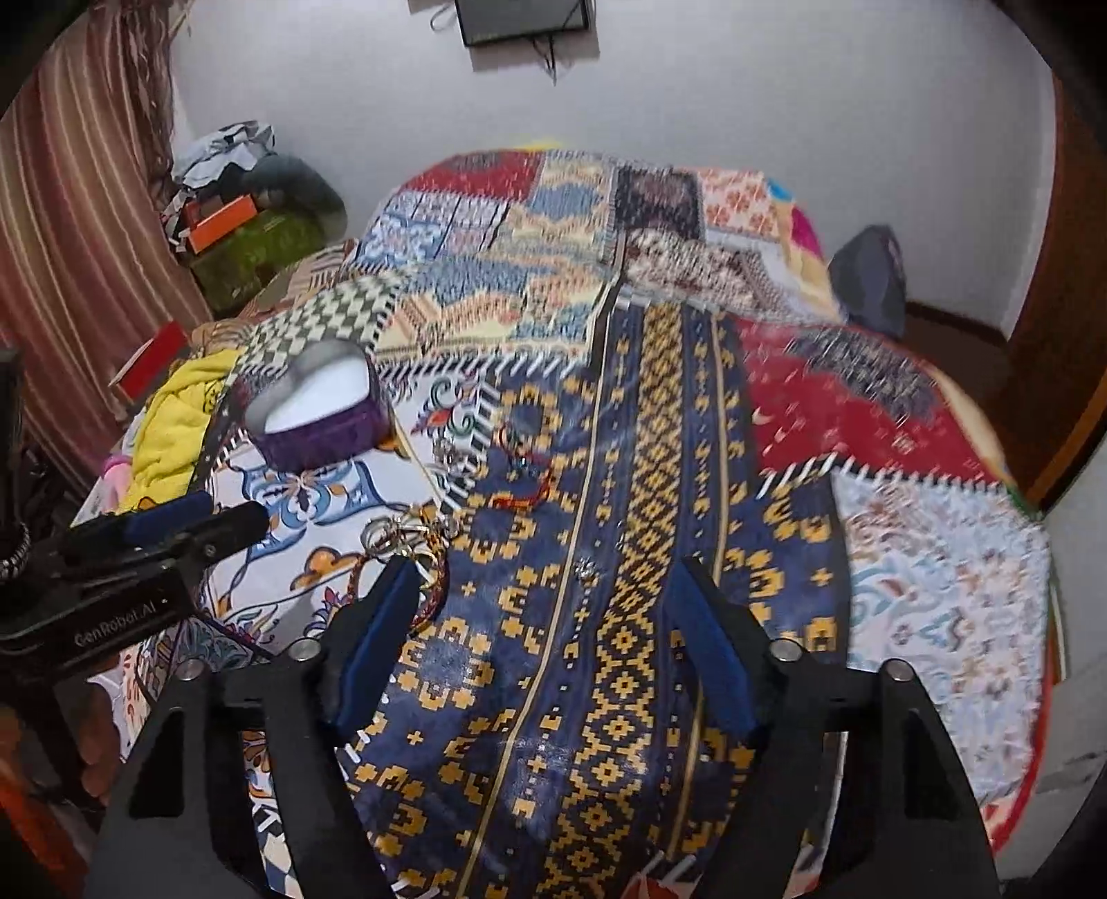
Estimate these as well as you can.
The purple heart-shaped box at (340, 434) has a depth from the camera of two hundred thirty-four millimetres.
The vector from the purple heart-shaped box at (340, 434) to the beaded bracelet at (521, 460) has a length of one hundred nine millimetres.
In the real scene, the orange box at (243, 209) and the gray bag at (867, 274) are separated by two thousand one hundred forty-five millimetres, point to point.
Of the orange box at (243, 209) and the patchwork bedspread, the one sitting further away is the orange box.
